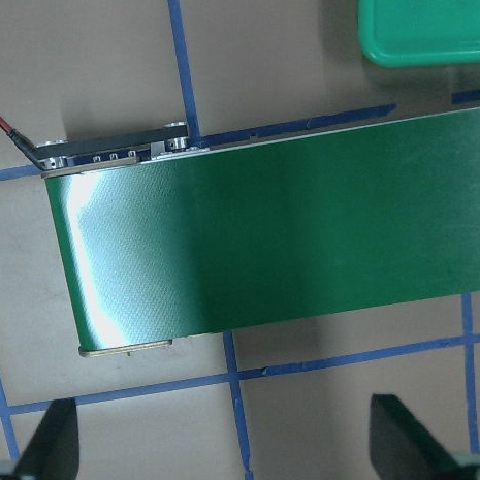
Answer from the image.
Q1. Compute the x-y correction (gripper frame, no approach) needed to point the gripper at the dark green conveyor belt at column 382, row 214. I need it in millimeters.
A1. It's 147mm to the right and 49mm up.

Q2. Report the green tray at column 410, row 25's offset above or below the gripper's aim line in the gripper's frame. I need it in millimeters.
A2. The gripper should go 214mm up.

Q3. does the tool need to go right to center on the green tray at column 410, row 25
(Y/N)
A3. Y

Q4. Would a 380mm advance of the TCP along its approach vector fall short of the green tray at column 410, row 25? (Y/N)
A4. N

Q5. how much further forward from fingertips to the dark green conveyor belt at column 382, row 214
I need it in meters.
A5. 0.234m more.

